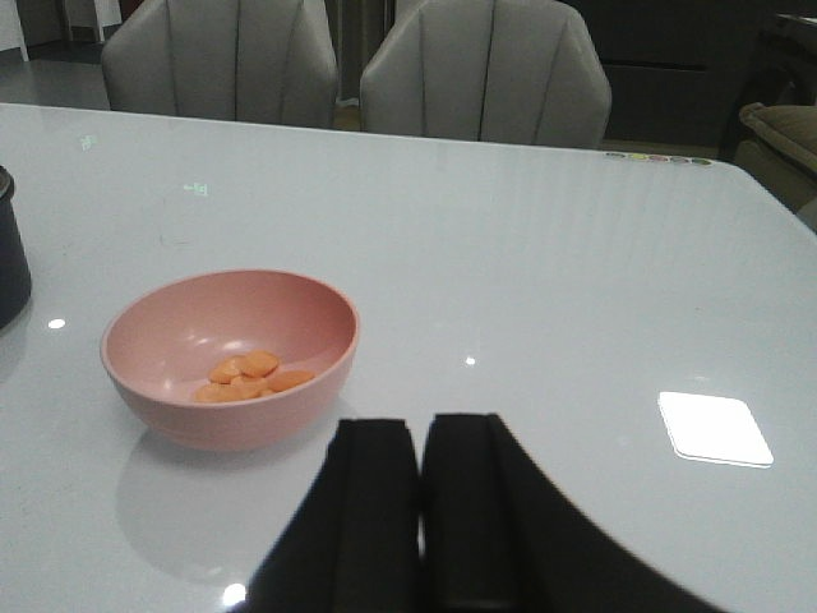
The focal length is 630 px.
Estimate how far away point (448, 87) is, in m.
1.282
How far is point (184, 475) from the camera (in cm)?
32.5
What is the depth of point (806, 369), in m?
0.440
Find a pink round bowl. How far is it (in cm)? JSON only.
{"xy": [230, 354], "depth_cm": 39.2}
